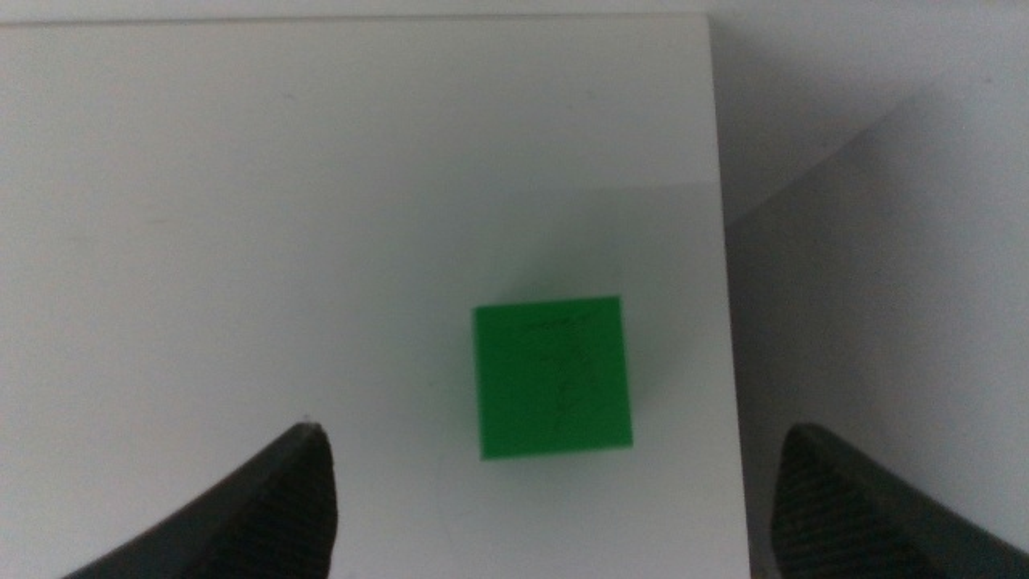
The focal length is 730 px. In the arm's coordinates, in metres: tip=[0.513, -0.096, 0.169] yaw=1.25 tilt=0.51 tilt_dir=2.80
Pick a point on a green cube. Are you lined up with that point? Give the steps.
Green cube: at (550, 378)
Where the gripper would land: (531, 443)
Gap right in the picture: about 0.006 m
Gap up in the picture: about 0.020 m
Picture right, in the arm's axes = (cos(yaw), sin(yaw)) = (cos(1.25), sin(1.25)) = (0.315, 0.949)
Picture up, in the arm's axes = (-sin(yaw), cos(yaw)) = (-0.949, 0.315)
Move = gap right * picture right + gap up * picture up = 0.006 * (0.315, 0.949) + 0.020 * (-0.949, 0.315) = (-0.017, 0.012) m
Target = tip + move = (0.513, -0.096) + (-0.017, 0.012) = (0.496, -0.084) m
Length of the move = sqrt((-0.017)^2 + 0.012^2) = 0.021 m
Lined up (within 0.02 m)? 0.021 >= 0.02, so no
